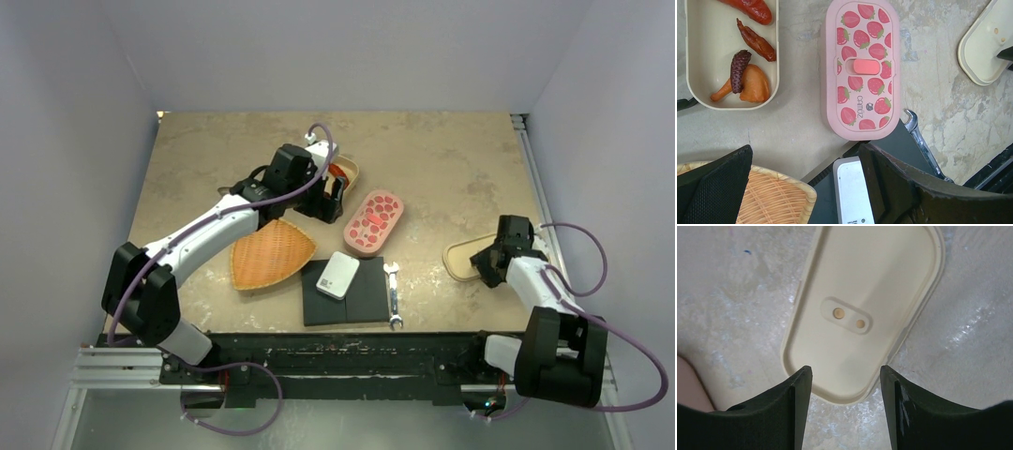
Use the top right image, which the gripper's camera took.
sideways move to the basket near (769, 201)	left 5.8 cm
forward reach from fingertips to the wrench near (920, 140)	10.5 cm
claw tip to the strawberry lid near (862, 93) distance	13.4 cm
